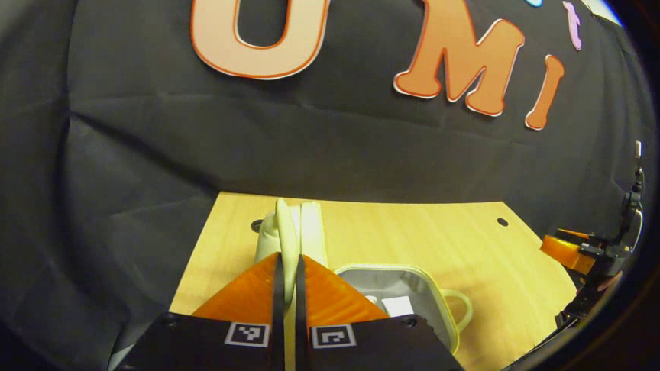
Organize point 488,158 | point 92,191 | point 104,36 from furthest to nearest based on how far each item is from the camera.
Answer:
point 488,158 → point 92,191 → point 104,36

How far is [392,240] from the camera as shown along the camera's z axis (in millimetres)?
675

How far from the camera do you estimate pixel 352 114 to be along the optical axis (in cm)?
51.6

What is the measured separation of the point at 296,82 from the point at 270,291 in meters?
0.447

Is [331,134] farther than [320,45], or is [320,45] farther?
[331,134]

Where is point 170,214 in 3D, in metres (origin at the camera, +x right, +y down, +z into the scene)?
(-0.439, 0.107, 0.571)

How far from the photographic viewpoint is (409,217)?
75.1 cm

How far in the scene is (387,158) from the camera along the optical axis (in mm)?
625

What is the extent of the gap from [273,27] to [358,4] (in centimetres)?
17.6

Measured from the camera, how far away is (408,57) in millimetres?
429

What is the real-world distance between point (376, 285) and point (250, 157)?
44.9 centimetres

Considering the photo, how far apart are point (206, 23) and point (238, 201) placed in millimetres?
504

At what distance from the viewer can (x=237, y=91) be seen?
0.436m

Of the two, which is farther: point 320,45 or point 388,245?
point 388,245

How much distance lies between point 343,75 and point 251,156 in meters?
0.308

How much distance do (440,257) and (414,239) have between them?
111mm

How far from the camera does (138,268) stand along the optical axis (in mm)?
540

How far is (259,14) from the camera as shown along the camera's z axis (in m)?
0.322

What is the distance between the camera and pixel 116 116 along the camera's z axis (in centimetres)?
38.2

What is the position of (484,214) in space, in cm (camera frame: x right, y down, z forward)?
(63.8, 15.7, 84.4)

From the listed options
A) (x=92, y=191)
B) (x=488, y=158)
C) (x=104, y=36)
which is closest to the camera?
(x=104, y=36)

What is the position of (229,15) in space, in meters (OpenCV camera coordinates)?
(-0.173, -0.351, 0.310)

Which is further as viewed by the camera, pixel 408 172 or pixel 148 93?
pixel 408 172
